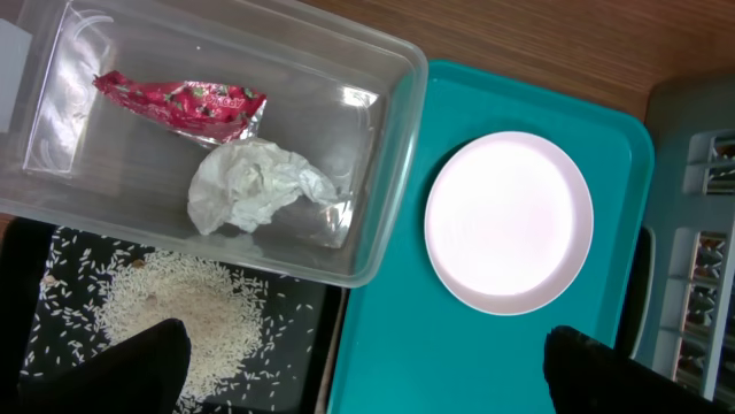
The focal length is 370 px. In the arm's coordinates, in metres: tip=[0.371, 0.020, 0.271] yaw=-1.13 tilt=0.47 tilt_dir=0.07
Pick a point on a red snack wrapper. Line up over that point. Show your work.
Red snack wrapper: at (210, 110)
Going straight down, the gripper lands at: (316, 237)
Error right in the picture ≈ -0.096 m
Error up in the picture ≈ 0.114 m
Picture right, in the arm's axes = (cos(yaw), sin(yaw)) = (cos(-1.13), sin(-1.13)) = (0.427, -0.904)
Picture up, in the arm's axes = (-sin(yaw), cos(yaw)) = (0.904, 0.427)
Move = error right · picture right + error up · picture up = -0.096 · (0.427, -0.904) + 0.114 · (0.904, 0.427) = (0.062, 0.135) m
Goal = tip + move = (0.371, 0.020) + (0.062, 0.135) = (0.433, 0.155) m
Length of the move = √(0.062² + 0.135²) = 0.149 m
Lined up before moving (within 0.02 m)? 0.149 ≥ 0.02, so no
